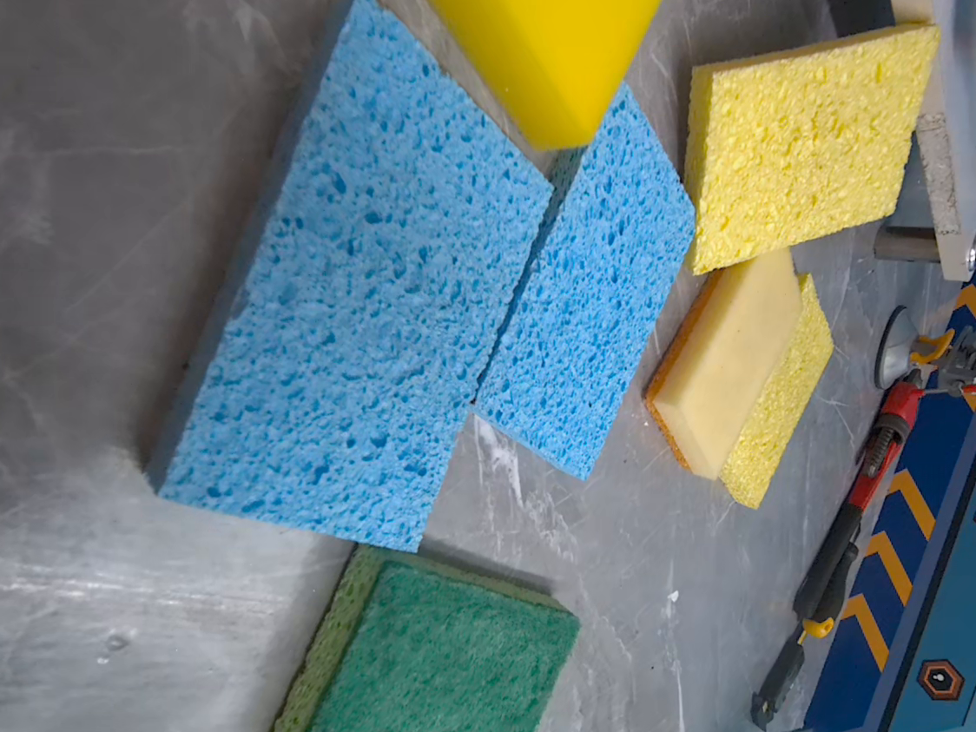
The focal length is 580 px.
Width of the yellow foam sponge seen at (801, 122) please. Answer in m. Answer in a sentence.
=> The yellow foam sponge seen at (801, 122) has a width of 0.082 m.
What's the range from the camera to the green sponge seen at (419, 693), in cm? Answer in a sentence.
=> The green sponge seen at (419, 693) lies at roughly 20.0 cm from the camera.
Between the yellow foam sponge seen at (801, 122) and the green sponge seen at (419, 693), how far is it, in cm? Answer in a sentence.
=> The green sponge seen at (419, 693) and the yellow foam sponge seen at (801, 122) are 26.2 cm apart.
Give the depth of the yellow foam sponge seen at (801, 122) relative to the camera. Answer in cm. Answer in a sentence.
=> The z-distance from the camera to the yellow foam sponge seen at (801, 122) is 24.7 cm.
